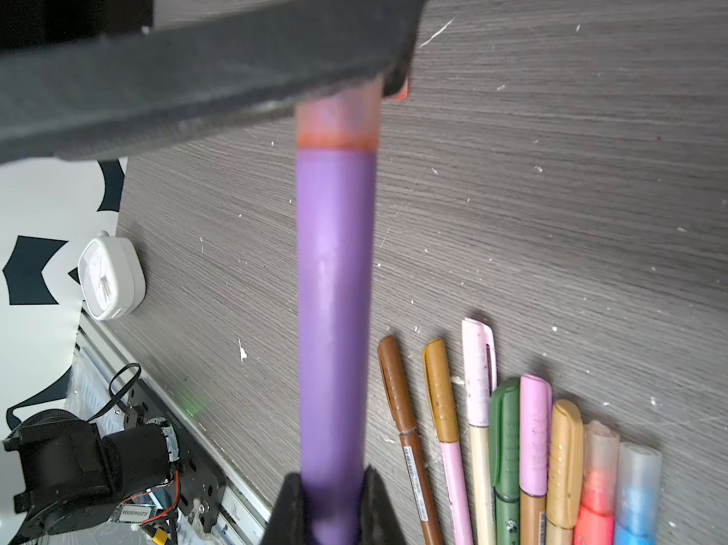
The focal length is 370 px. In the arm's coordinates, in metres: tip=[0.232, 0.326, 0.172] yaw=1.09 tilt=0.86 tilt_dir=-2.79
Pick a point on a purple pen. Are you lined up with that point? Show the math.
Purple pen: at (334, 291)
Where the gripper would land if it went straight down: (495, 392)
Gap right in the image ≈ 0.019 m, after correcting for the viewing angle (in raw pixels, the point is left of the landing spot)
Gap up in the image ≈ 0.047 m
Image right, in the arm's axes = (cos(yaw), sin(yaw)) = (cos(1.09), sin(1.09)) = (0.462, 0.887)
Image up, in the arm's axes = (-sin(yaw), cos(yaw)) = (-0.887, 0.462)
Move = gap right × image right + gap up × image up = 0.019 × (0.462, 0.887) + 0.047 × (-0.887, 0.462) = (-0.033, 0.039) m
Target = tip + move = (0.232, 0.326) + (-0.033, 0.039) = (0.199, 0.365) m
Distance to move = √((-0.033)² + 0.039²) = 0.051 m
Lined up (within 0.02 m)? 0.051 ≥ 0.02, so no
